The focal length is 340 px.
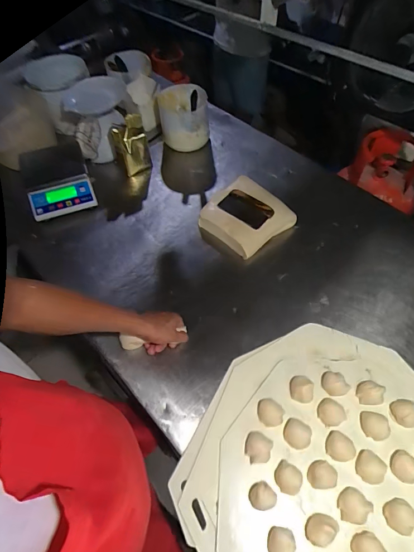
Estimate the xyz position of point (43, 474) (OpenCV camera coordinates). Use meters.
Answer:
(-0.150, 0.183, 0.312)

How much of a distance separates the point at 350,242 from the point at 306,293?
194 millimetres

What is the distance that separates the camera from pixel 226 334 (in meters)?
0.850

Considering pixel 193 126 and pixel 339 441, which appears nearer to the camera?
pixel 339 441

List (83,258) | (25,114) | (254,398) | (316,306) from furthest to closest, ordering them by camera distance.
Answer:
(25,114) → (83,258) → (316,306) → (254,398)

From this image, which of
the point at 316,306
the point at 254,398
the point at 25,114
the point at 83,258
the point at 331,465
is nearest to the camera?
the point at 331,465

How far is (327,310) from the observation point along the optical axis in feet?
2.726

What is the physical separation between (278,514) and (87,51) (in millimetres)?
2692

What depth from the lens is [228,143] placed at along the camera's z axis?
1.198m

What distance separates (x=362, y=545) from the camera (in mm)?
539

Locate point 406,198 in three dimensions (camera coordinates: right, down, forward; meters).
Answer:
(0.708, -0.276, 1.202)

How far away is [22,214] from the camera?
3.242ft

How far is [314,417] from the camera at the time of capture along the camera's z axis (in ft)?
2.143

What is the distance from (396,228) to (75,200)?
911 mm

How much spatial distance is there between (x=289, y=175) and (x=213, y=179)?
0.243 metres

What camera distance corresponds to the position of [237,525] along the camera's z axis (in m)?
0.572

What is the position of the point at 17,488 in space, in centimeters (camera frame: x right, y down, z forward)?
(-15.8, 17.8, 28.3)

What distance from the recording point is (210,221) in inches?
37.21

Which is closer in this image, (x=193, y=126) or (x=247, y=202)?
(x=247, y=202)

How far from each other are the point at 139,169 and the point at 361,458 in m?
0.981

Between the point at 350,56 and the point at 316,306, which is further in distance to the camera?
the point at 316,306

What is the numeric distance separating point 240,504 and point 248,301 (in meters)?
0.425

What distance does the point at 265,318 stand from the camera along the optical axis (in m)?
0.837
